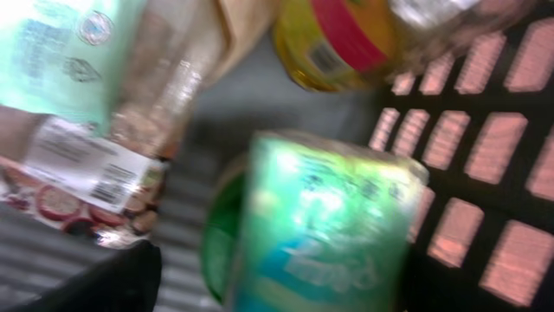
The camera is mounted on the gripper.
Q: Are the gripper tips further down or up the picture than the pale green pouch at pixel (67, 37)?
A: down
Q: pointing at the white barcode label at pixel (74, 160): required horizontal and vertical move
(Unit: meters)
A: left 0.096 m and up 0.012 m
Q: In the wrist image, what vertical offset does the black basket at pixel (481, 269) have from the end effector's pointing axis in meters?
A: down 0.002 m
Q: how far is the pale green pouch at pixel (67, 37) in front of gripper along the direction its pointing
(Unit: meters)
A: around 0.044 m
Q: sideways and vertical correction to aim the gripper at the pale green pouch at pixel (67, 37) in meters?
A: left 0.079 m and up 0.066 m
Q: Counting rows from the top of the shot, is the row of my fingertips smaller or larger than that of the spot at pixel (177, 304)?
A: smaller
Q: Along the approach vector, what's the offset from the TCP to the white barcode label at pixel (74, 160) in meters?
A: around 0.047 m
